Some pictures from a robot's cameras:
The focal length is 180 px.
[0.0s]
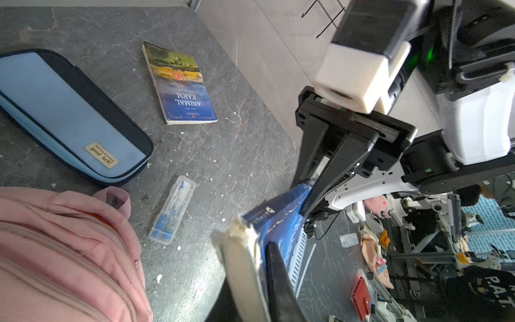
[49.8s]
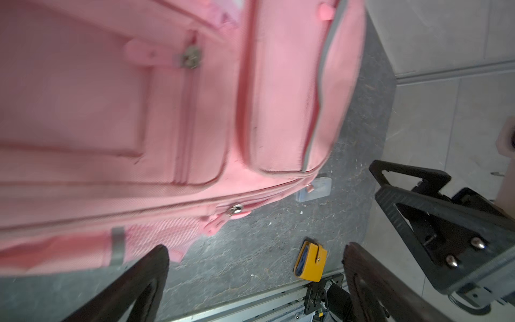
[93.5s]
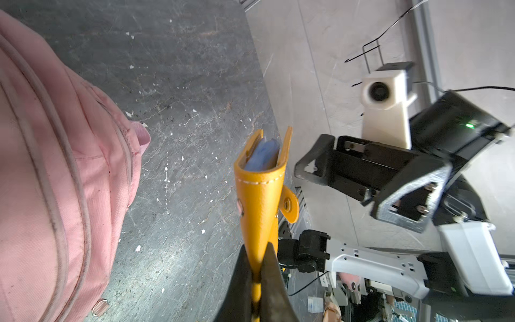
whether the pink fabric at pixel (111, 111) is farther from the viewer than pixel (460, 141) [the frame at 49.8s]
no

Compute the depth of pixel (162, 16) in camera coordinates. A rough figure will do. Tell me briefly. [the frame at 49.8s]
Around 4 inches.

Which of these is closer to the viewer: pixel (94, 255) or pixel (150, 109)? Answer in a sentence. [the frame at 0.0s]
That would be pixel (94, 255).

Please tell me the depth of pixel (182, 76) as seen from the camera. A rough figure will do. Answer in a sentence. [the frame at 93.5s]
The camera is 14 inches from pixel (182, 76).

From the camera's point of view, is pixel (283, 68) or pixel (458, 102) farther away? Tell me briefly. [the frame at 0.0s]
Pixel (283, 68).

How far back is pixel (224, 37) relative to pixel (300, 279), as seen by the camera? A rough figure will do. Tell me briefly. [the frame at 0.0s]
Looks like 9 inches.

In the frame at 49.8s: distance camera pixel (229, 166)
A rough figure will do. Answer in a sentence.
The camera is 6 inches from pixel (229, 166).

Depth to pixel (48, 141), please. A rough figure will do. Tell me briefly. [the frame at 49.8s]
Approximately 4 inches.

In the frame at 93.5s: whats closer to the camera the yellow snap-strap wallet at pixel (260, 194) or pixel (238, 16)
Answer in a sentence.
The nearer one is the yellow snap-strap wallet at pixel (260, 194).

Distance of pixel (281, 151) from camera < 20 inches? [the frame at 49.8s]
yes

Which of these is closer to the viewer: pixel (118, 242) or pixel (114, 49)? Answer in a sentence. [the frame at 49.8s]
Pixel (114, 49) is nearer the lens.

